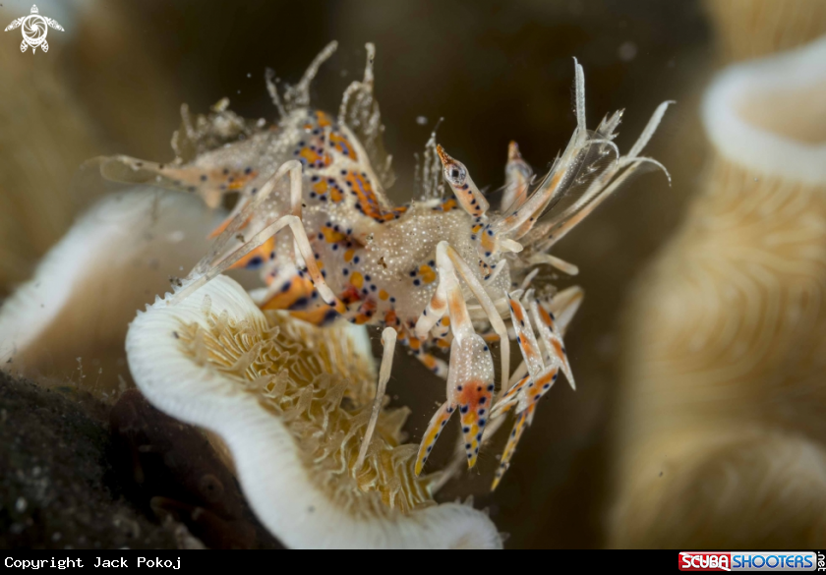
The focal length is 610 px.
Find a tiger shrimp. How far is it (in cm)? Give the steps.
Location: (401, 247)
Edges: (118, 156), (574, 310)
Size in pixels = √((574 - 118)² + (310 - 156)²) = 481 px
Actual size ≈ 1.8 cm
Distance from the camera = focal length · actual size / size in pixels = 610 · 1.8 / 481 = 2.3 cm
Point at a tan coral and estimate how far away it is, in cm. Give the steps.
Location: (295, 421)
Edges: (153, 306), (475, 547)
Size in pixels = √((475 - 153)² + (547 - 306)²) = 402 px
Actual size ≈ 1.2 cm
Distance from the camera = focal length · actual size / size in pixels = 610 · 1.2 / 402 = 1.8 cm
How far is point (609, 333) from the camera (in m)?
0.029
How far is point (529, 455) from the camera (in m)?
0.028
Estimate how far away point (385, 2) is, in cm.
2.8
